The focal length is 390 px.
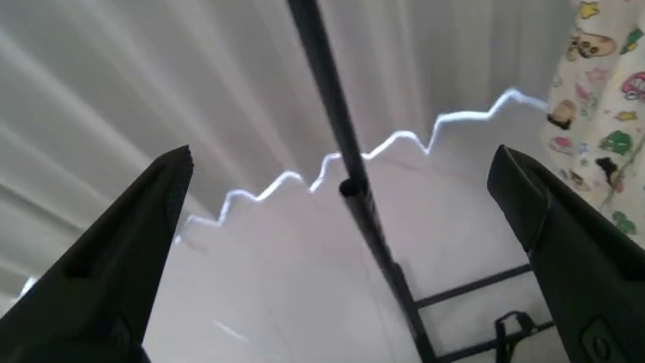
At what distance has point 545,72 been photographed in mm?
1220

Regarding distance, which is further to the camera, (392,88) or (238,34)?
(392,88)

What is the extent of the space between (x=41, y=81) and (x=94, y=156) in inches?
10.33

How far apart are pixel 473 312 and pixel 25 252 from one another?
54.01 inches

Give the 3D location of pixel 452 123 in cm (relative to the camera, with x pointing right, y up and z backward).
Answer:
(44.7, 19.8, -133.9)

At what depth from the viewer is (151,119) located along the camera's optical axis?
1.017 meters

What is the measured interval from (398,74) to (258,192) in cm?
62.2

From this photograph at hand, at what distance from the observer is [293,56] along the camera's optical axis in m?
1.001

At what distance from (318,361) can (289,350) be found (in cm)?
8.9

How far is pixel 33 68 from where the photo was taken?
2.589 ft

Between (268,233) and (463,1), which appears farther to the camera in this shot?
(268,233)

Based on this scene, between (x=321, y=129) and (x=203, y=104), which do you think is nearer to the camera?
(x=203, y=104)

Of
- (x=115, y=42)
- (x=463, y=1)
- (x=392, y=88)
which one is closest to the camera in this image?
(x=115, y=42)

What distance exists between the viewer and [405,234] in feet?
3.870

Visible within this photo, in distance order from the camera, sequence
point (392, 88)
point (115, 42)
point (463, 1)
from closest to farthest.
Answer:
point (115, 42)
point (463, 1)
point (392, 88)

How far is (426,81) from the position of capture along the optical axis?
1.160 meters

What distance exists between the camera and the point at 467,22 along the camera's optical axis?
3.353 ft

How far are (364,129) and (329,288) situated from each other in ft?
1.689

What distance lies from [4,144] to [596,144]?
4.046 feet

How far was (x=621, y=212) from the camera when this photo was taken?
0.623 meters

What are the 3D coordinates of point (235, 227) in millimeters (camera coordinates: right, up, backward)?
(-301, -160, -1355)

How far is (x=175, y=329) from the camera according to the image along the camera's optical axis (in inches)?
47.98

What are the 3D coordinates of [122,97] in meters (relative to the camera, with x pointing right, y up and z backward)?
(-0.492, 0.208, -0.932)
